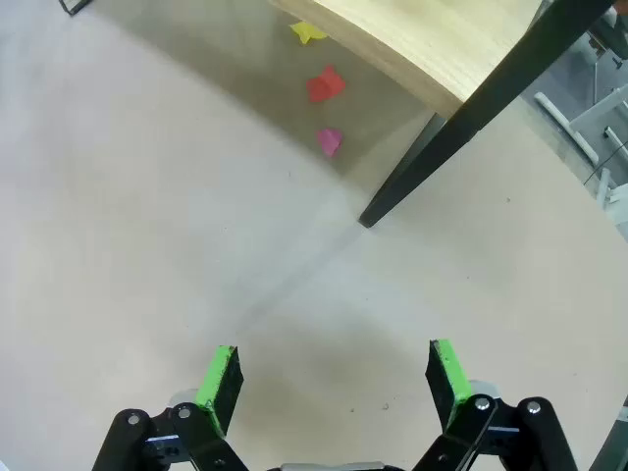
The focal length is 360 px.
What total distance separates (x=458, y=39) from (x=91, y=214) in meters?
0.275

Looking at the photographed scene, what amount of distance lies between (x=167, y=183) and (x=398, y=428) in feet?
0.862

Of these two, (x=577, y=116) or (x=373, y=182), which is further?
(x=577, y=116)

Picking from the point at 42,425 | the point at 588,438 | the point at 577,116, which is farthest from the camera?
the point at 577,116

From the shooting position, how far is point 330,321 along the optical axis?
0.833 ft

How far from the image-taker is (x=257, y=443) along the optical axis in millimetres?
233

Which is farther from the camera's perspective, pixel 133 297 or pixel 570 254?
pixel 570 254

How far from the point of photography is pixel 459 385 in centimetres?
10.3

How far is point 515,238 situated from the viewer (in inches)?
11.12

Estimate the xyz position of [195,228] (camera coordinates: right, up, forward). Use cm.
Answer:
(-8.7, 1.1, 25.4)

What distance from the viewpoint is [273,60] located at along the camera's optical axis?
285 millimetres

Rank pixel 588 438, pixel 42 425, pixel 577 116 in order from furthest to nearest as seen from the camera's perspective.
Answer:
pixel 577 116 > pixel 588 438 > pixel 42 425

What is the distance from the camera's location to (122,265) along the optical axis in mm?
242

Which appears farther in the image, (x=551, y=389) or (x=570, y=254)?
(x=570, y=254)

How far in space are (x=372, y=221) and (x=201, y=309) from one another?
14.0cm

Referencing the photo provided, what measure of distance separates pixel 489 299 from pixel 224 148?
0.250 meters

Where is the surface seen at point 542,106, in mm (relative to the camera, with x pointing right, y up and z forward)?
(1127, 673, 1390)

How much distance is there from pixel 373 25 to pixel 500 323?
0.842ft

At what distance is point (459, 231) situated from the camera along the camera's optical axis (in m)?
0.277

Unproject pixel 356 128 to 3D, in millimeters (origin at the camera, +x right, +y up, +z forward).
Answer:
(36, 95, 281)

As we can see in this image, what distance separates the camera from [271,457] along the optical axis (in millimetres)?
232

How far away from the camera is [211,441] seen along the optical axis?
80 millimetres

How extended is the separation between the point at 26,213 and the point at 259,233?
0.699 feet
